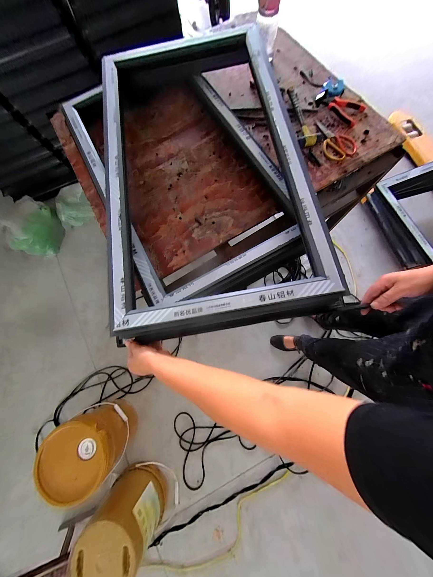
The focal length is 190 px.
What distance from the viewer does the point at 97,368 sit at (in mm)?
1240

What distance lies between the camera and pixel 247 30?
0.597 metres

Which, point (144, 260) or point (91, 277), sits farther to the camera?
point (91, 277)

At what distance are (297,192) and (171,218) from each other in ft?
1.249

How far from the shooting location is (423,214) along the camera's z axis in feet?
4.393

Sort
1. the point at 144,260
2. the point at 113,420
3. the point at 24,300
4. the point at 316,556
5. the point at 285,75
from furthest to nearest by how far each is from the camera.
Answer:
the point at 24,300 → the point at 316,556 → the point at 113,420 → the point at 285,75 → the point at 144,260

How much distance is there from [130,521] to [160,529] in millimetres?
372

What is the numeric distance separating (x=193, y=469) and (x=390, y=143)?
1.724 m

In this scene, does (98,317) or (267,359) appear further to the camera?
(98,317)

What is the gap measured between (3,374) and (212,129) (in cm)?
194.3

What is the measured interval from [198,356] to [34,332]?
124.8 cm

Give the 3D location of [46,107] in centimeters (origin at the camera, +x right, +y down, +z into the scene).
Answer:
(-99.4, -106.4, 111.6)

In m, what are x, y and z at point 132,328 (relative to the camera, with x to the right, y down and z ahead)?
(-0.174, 0.082, 0.393)

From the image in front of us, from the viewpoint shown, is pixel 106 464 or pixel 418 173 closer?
pixel 106 464

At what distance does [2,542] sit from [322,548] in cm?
186.3

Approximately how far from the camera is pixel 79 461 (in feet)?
2.650

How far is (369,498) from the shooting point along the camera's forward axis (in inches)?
5.91

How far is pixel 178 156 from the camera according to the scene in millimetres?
679

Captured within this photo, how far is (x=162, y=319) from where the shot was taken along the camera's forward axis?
0.391 meters

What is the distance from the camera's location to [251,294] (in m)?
0.391

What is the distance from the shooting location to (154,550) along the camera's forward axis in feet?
3.288

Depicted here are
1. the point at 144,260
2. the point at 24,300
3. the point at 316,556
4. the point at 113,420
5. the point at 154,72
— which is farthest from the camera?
the point at 24,300

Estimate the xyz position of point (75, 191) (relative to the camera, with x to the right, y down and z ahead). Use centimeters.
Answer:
(-101.1, -69.2, 136.5)
